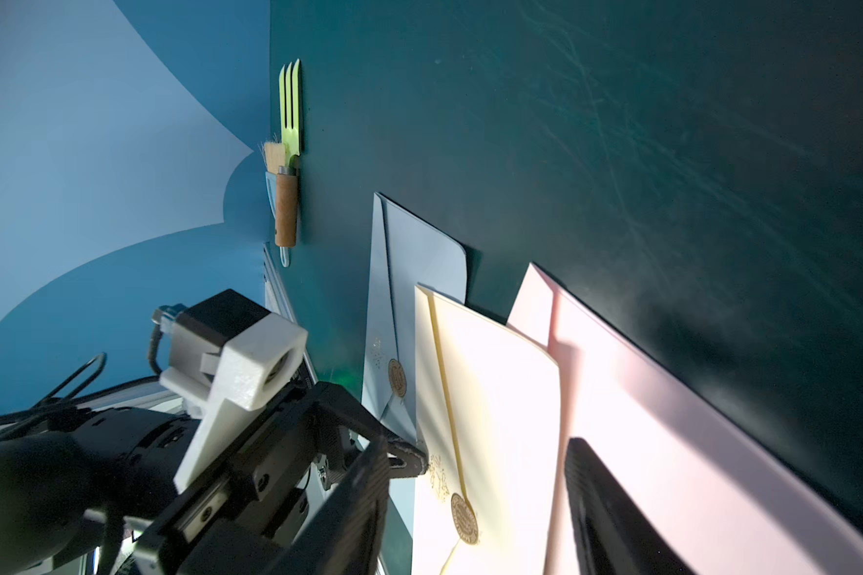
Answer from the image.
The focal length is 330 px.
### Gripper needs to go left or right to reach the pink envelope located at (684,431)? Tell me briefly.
Right, judging by the image.

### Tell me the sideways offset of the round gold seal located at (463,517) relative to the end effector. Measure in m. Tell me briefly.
Best guess: 0.004 meters left.

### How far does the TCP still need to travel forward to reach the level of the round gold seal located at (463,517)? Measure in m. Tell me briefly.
Approx. 0.049 meters.

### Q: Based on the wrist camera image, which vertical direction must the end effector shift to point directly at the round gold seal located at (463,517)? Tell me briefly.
In the picture, down.

